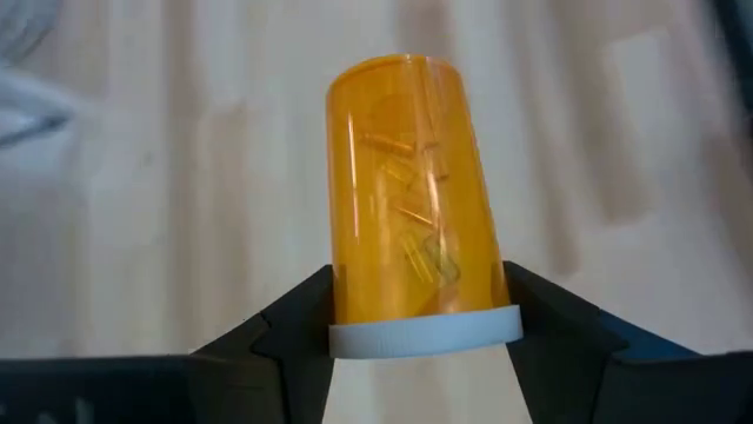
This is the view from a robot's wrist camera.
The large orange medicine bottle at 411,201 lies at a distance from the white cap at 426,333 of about 2.8 cm.
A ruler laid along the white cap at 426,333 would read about 4.1 cm.
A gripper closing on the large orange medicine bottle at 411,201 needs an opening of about 3.9 cm.
